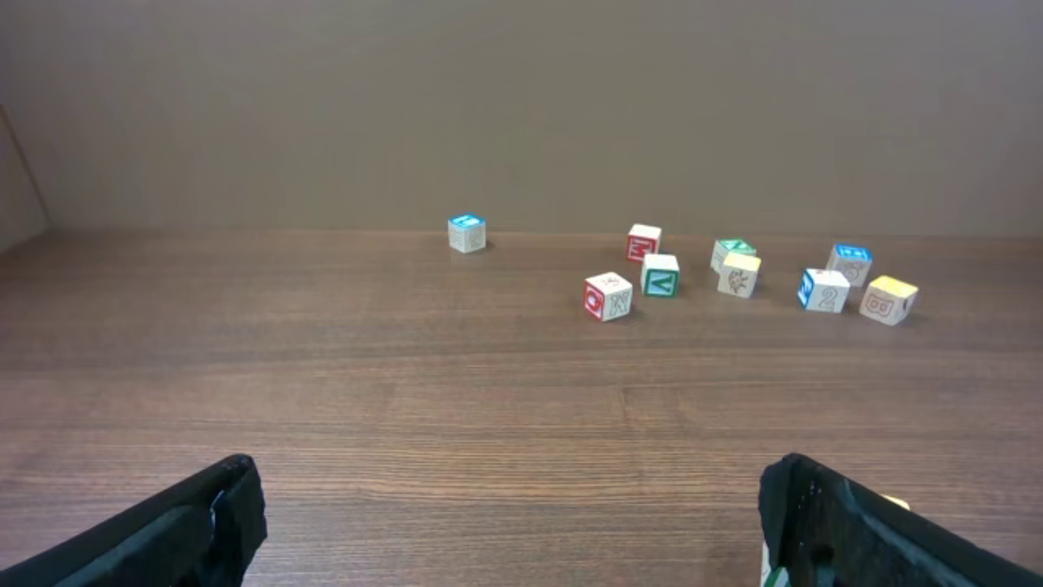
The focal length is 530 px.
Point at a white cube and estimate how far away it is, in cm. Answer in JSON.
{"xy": [610, 291], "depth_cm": 44.8}
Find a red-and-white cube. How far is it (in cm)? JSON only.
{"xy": [646, 235], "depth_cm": 54.6}
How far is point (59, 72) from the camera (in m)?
0.541
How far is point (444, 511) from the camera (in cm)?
29.0
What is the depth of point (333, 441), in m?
0.333
